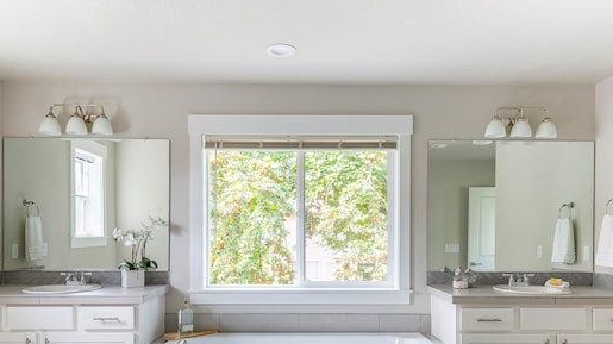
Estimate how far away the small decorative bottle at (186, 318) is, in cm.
332.2
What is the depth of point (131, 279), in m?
3.306
